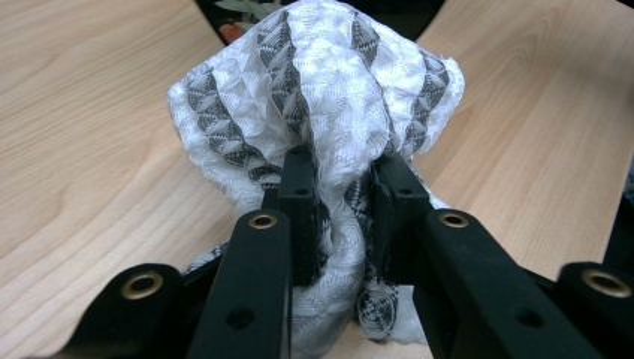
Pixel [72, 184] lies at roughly 17.3 centimeters from the camera.
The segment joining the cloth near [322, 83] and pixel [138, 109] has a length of 16.3 centimeters.
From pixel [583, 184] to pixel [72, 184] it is 32.9 centimeters.
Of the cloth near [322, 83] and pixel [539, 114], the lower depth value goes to the cloth near [322, 83].
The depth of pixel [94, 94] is 20.6 centimeters.
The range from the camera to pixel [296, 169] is 8.9 centimeters.
